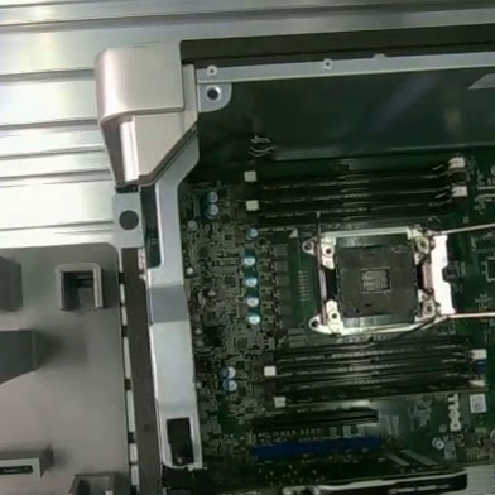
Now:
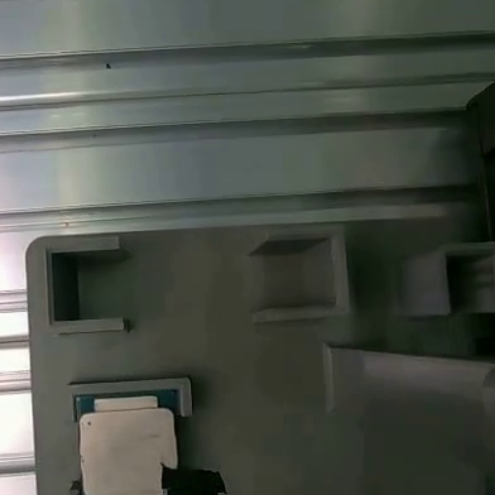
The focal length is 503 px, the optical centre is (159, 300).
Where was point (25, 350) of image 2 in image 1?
out of view
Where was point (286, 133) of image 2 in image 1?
[0, 187]
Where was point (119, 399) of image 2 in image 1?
out of view
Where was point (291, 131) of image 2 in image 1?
[3, 186]
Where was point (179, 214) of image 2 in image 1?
out of view
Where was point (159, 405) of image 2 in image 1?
out of view
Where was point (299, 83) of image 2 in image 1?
[10, 153]
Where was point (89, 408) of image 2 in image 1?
out of view
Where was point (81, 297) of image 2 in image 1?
out of view
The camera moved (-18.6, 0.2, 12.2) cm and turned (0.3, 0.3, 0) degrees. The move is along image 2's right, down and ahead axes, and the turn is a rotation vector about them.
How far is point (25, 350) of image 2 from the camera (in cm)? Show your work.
Same point in image 1: out of view, so can't triangulate
Depth by eye ≈ 24.5 cm
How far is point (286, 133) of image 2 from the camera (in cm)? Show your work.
Same point in image 1: (0, 187)
Lens distortion: small
With the camera's turn undone = (0, 187) rotated by (-0.3, -0.3, 0) degrees = (-3, 190)
Shift in x = -3 - 286 = -289 px
Pixels from centre = -3 - 159 = -162 px
Depth = (focal length · move right - pixels from centre · move ahead) / shift = (503 · (-18.6) - (-162) · 12.2) / (-289) = (-9355.8 - (-1976.4)) / (-289) = -7379.4 / (-289) = 25.5 cm
